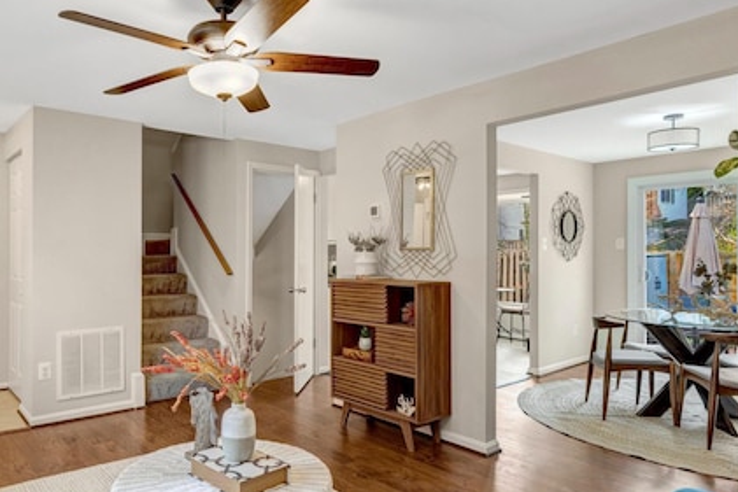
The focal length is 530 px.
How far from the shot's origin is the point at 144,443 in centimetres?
340

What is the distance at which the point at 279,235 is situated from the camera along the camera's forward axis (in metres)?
5.64

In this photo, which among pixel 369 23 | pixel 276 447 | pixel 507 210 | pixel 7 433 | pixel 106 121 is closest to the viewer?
pixel 276 447

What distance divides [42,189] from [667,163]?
248 inches

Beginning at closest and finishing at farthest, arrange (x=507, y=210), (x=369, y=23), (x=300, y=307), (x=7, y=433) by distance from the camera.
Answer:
(x=369, y=23) → (x=7, y=433) → (x=300, y=307) → (x=507, y=210)

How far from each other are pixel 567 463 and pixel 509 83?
2.43 metres

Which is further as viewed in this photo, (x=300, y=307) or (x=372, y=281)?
(x=300, y=307)

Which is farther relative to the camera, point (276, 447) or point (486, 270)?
point (486, 270)

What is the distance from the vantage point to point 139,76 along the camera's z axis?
10.5ft

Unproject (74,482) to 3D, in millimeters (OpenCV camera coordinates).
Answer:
(-1680, 1354, 2729)

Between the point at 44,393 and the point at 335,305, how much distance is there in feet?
7.72

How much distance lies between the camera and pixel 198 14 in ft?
8.07

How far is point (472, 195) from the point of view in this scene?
146 inches

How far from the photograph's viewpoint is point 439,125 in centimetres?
390

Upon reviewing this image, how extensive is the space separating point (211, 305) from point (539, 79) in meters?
3.62

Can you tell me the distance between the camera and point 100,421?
381 cm

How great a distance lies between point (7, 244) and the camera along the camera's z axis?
4.49 metres

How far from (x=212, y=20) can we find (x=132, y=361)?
298 cm

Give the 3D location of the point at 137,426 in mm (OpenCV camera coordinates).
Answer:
(-1767, 1382, 3741)

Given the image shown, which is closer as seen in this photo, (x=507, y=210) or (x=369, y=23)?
(x=369, y=23)

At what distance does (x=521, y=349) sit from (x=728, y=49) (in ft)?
17.7

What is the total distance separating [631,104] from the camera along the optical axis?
4410 millimetres

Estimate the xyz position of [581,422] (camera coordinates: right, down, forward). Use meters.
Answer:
(1.62, 1.40, 4.31)
